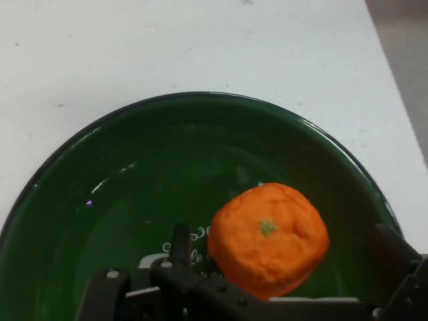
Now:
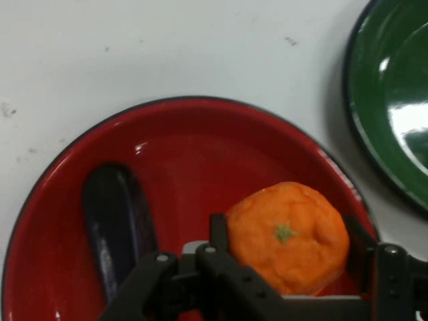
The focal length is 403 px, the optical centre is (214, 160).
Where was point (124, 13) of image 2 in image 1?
out of view
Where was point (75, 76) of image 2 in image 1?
out of view
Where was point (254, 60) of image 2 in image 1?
out of view
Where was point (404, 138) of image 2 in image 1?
out of view
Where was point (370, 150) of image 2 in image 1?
out of view
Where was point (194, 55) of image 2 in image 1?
out of view
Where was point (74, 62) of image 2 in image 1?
out of view
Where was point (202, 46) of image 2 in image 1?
out of view
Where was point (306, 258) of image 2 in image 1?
moved
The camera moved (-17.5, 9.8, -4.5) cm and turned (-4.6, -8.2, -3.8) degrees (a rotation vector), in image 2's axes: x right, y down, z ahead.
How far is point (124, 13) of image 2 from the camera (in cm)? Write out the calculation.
In image 1: out of view, so can't triangulate
Estimated depth ≈ 34.1 cm
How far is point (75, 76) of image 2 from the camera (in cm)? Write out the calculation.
In image 1: out of view, so can't triangulate
Estimated depth ≈ 32.9 cm
